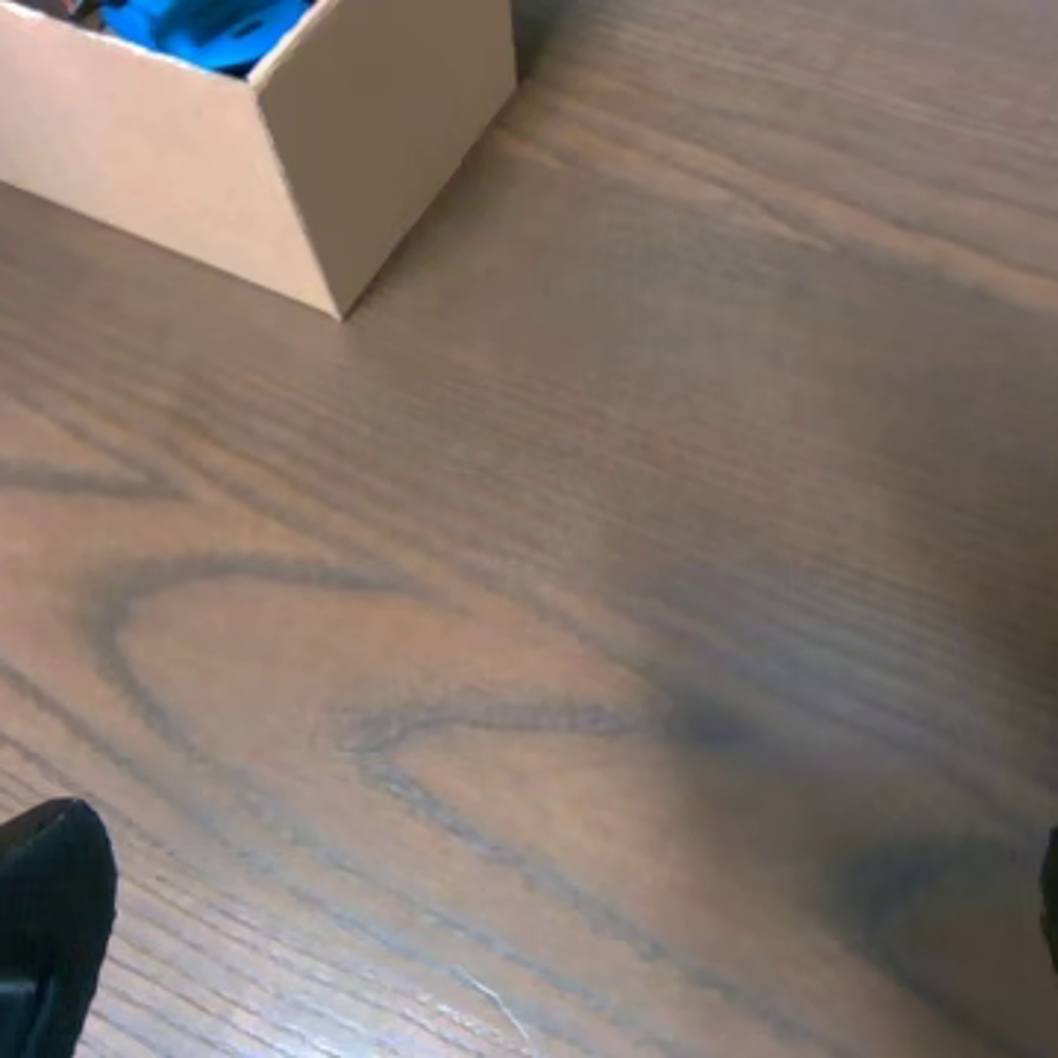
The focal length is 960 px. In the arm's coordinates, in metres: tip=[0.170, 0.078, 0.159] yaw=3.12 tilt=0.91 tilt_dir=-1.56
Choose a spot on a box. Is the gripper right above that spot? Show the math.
Box: pixel (274, 171)
Spot straight below the gripper: (599, 965)
Gap right in the picture ≈ -0.091 m
Gap up in the picture ≈ 0.205 m
Picture right, in the arm's axes = (cos(yaw), sin(yaw)) = (cos(3.12), sin(3.12)) = (-1.000, 0.022)
Picture up, in the arm's axes = (-sin(yaw), cos(yaw)) = (-0.022, -1.000)
Move = gap right · picture right + gap up · picture up = -0.091 · (-1.000, 0.022) + 0.205 · (-0.022, -1.000) = (0.086, -0.207) m
New position = tip + move = (0.170, 0.078) + (0.086, -0.207) = (0.256, -0.129) m
Distance to move = √(0.086² + (-0.207)²) = 0.224 m
Lined up (within 0.02 m)? 0.224 ≥ 0.02, so no
